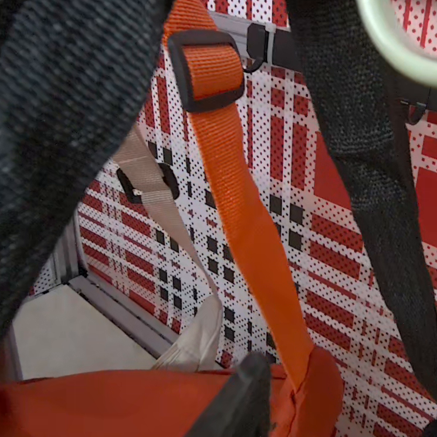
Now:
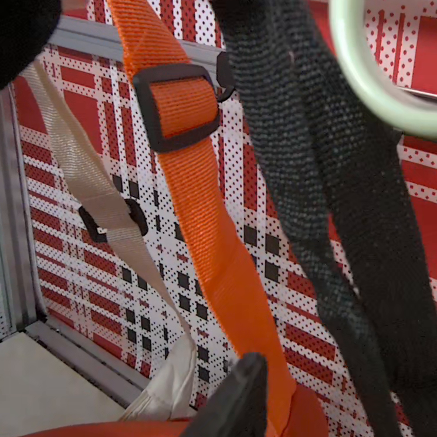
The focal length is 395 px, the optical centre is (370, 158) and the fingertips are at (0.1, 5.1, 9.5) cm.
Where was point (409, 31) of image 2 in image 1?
out of view
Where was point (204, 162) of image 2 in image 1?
[230, 128]
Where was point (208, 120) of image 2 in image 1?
[234, 86]
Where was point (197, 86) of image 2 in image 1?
[225, 52]
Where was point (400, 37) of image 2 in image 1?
[427, 11]
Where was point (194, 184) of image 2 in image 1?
[223, 148]
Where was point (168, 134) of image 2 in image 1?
[198, 96]
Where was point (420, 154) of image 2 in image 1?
out of view
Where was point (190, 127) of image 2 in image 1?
[218, 91]
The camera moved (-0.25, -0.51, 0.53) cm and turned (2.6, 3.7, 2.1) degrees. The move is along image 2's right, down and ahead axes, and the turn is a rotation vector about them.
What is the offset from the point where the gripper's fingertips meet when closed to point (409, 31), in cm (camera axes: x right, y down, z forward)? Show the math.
Match in image 1: out of view, so can't triangulate
Depth ≈ 31.4 cm
Right of the camera ≈ 3.1 cm
Down from the camera ≈ -9.4 cm
Offset = (right, down, depth) - fingertips = (3.1, -9.4, 31.4) - (0.1, 5.1, 9.5) = (3.0, -14.5, 21.9) cm
Between the fingers? no
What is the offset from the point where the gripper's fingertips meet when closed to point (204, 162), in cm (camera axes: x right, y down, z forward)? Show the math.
Match in image 1: (230, 128)
Lens distortion: small, but non-square pixels can throw off triangulation
Depth ≈ 16.0 cm
Right of the camera = (x - centre x) × depth / focal length = (204 - 370) × 16.0 / 395 = -6.7 cm
Down from the camera = (y - centre y) × depth / focal length = (162 - 158) × 16.0 / 395 = 0.2 cm
Offset = (right, down, depth) - fingertips = (-6.7, 0.2, 16.0) - (0.1, 5.1, 9.5) = (-6.8, -4.9, 6.5) cm
Between the fingers? no
